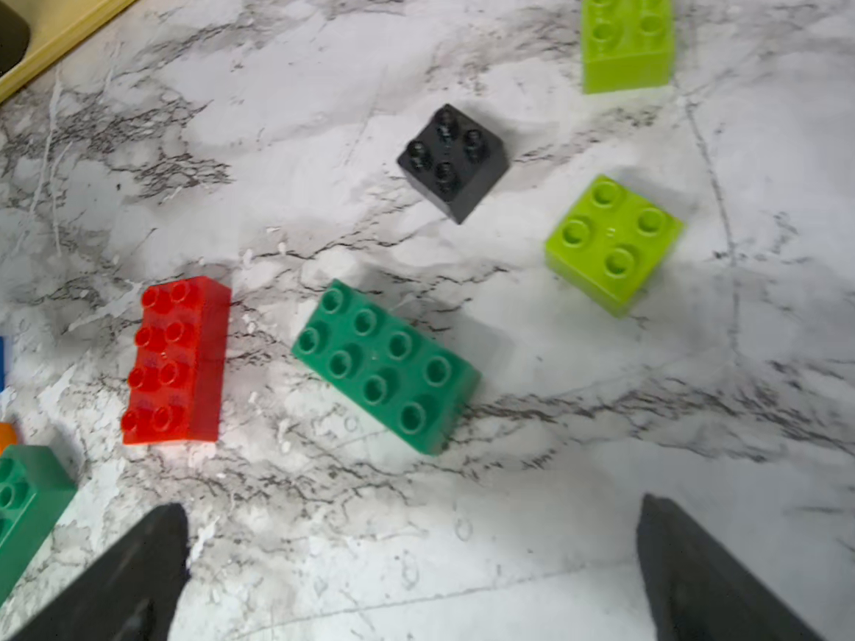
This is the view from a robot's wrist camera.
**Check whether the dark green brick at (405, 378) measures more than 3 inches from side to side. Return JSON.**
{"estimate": false}

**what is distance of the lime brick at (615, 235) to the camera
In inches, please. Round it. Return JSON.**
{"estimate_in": 6}

